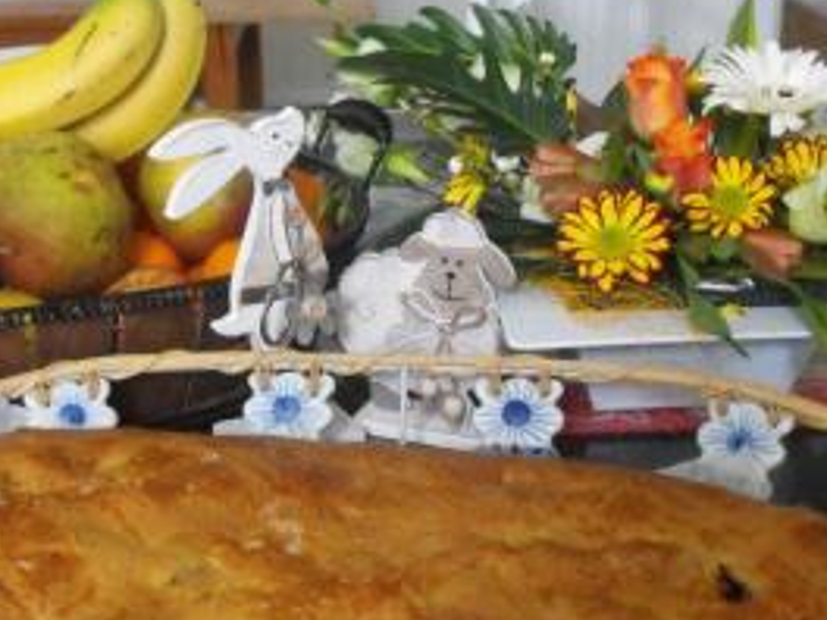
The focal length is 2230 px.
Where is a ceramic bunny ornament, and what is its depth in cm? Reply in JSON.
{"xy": [267, 230], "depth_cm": 91.3}
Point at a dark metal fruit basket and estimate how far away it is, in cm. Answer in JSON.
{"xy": [32, 333], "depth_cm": 91.5}
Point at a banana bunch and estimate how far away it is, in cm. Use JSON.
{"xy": [51, 79], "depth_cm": 100.6}
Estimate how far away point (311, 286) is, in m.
0.938
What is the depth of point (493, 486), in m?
0.819
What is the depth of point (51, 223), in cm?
93.7
